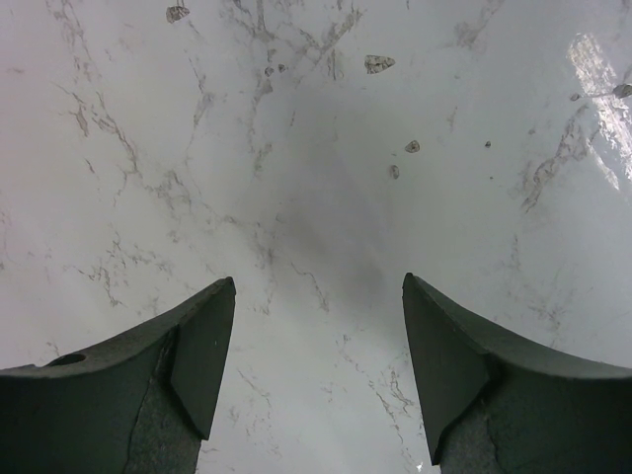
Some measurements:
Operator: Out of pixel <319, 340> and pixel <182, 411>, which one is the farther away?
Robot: In terms of distance to the camera, between pixel <319, 340> and pixel <182, 411> the larger belongs to pixel <319, 340>.
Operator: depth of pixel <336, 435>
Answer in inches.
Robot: The distance between the lens and pixel <336, 435> is 8.3 in.
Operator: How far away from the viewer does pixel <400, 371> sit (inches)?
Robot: From where the picture was taken, pixel <400, 371> is about 7.3 in away.
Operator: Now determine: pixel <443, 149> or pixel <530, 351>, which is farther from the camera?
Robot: Ranking pixel <443, 149> and pixel <530, 351> by depth, the farther comes out as pixel <443, 149>.
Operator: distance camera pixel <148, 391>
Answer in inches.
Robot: From where the picture was taken, pixel <148, 391> is about 3.0 in away.
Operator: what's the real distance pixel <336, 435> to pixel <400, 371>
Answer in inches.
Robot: In the real scene, pixel <336, 435> and pixel <400, 371> are separated by 2.3 in, point to point.
